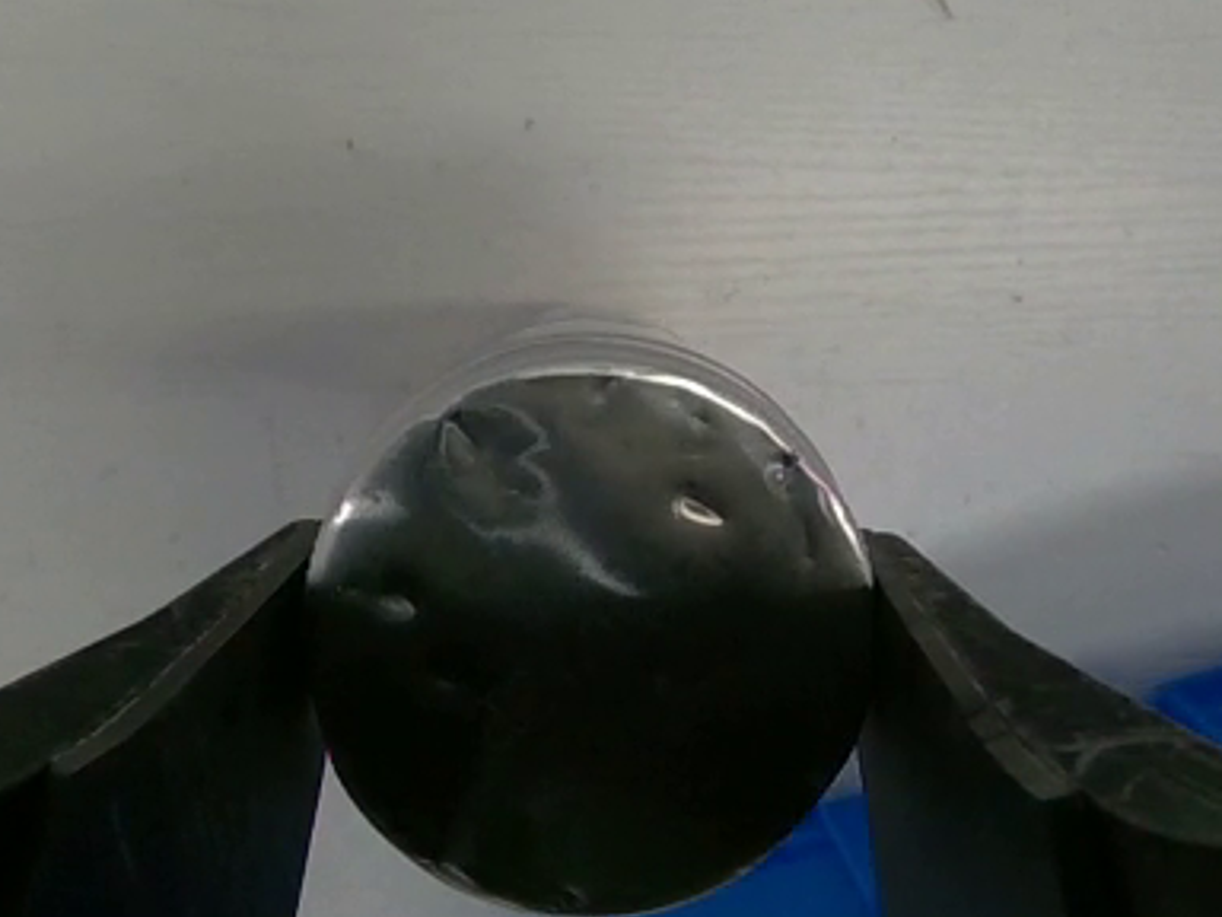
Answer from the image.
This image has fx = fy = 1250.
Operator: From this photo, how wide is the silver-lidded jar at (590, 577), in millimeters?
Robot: 58mm.
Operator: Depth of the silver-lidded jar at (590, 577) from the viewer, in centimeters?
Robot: 12.1cm.
